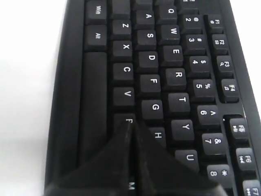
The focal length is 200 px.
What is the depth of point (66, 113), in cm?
13.7
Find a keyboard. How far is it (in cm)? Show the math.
Pixel: (151, 61)
Endpoints: (54, 89), (254, 99)
Size in the image = sqrt((254 - 54)^2 + (99 - 89)^2) = 200 px
Actual size: about 14.5 cm
Distance = focal length * actual size / size in the image = 200 * 14.5 / 200 = 14.5 cm
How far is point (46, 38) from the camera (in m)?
0.171
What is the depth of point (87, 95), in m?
0.140
